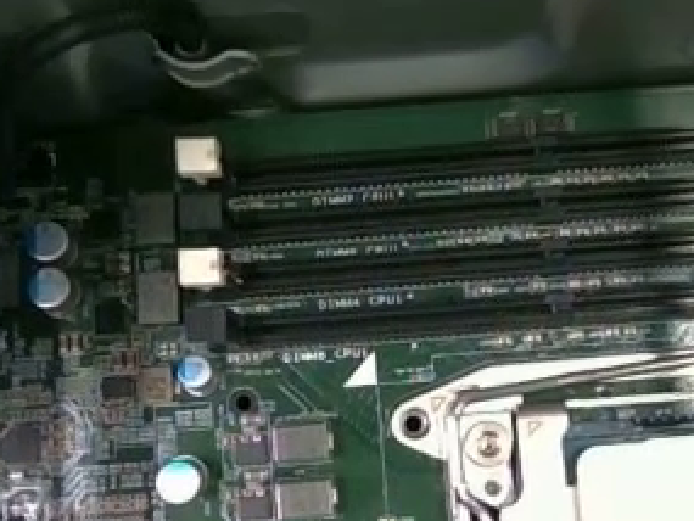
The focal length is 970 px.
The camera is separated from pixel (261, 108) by 20 centimetres.
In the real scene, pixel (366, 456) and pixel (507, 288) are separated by 4 centimetres, point to point.
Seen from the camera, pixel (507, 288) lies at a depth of 19 centimetres.
